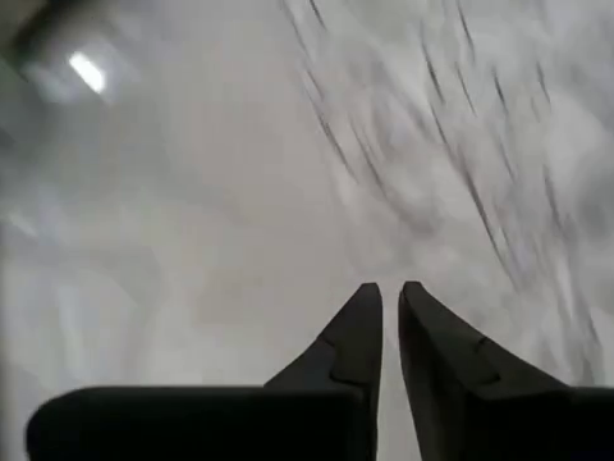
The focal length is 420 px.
Of pixel (402, 234) and pixel (119, 365), the one farther from the camera is pixel (119, 365).
The camera is separated from pixel (406, 195) by 7.2 in.
The direct distance between pixel (225, 287) and pixel (119, 365) works out to 3.5 in.
Judging by eye, pixel (322, 265) is 7.8 in from the camera.
From the camera's viewpoint, the closer of pixel (605, 379) and pixel (225, 287) is pixel (605, 379).
In this image, the depth of pixel (182, 31) is roughly 11.9 in.
